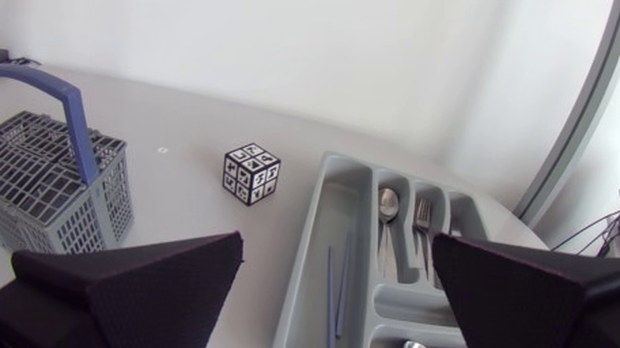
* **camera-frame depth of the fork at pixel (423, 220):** 487 mm
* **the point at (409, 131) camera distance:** 762 mm
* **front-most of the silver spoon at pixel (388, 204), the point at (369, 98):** The silver spoon at pixel (388, 204)
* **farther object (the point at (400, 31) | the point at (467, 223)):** The point at (400, 31)
